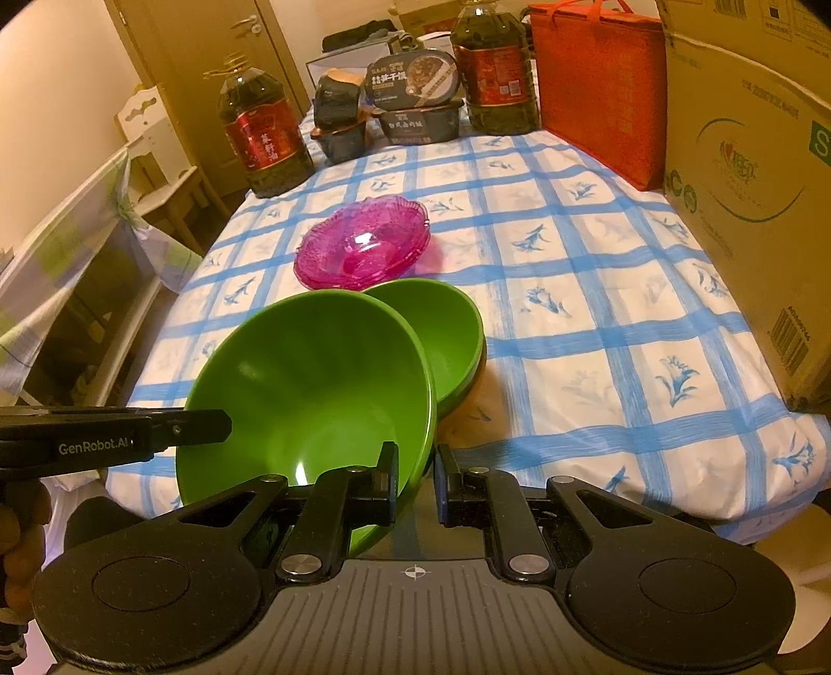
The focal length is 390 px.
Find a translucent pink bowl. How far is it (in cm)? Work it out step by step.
Position in the image: (367, 242)
Edges: (294, 269), (428, 221)
Span in the image = √((428 − 294)² + (269 − 221)²) = 142 px
Physical span ≈ 18.4 cm
Distance = focal length × physical span ÷ span in the image = 390 × 18.4 ÷ 142 = 50.5 cm
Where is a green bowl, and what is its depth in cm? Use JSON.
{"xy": [324, 376], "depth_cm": 21.0}
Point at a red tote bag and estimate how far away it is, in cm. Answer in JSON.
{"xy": [601, 62], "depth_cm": 41.9}
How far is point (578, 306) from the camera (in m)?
0.399
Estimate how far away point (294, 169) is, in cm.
76.6
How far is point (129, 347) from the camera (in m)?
0.871
